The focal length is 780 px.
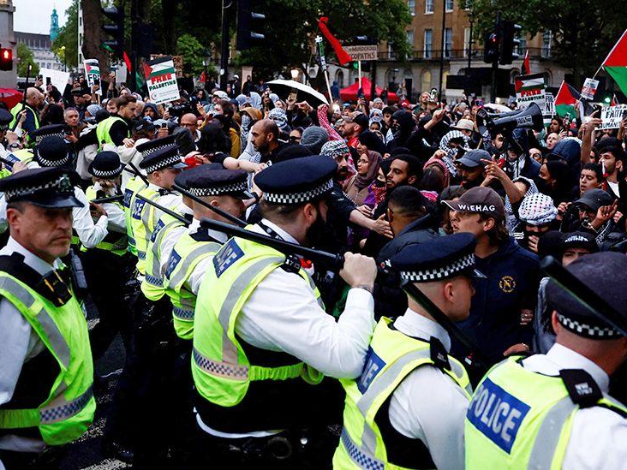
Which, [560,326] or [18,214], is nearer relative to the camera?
[560,326]

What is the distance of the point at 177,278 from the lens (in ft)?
15.2

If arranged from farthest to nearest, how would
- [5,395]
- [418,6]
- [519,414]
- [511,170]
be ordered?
[418,6] > [511,170] > [5,395] > [519,414]

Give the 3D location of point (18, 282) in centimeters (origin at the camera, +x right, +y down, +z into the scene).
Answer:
(-114, 18, 308)

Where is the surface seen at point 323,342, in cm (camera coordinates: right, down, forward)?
(4, 41, 296)

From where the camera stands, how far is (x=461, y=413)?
2616 mm

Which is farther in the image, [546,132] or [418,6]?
[418,6]

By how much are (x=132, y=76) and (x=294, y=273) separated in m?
17.9

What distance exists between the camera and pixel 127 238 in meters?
7.34

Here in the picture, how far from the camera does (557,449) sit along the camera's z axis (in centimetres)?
210

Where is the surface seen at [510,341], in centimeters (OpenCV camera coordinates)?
(119, 64, 465)

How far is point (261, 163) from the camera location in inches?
336

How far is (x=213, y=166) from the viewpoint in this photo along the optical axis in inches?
245

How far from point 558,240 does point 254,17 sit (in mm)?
11389

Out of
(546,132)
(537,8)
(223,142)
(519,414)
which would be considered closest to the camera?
(519,414)

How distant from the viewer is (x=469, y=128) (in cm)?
1036

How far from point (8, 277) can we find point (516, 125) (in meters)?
7.97

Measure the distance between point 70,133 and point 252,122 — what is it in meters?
2.86

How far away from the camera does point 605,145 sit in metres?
9.26

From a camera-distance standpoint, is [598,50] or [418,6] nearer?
[598,50]

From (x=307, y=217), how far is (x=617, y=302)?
62.0 inches

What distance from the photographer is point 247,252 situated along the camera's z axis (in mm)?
3309

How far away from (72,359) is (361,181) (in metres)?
5.20
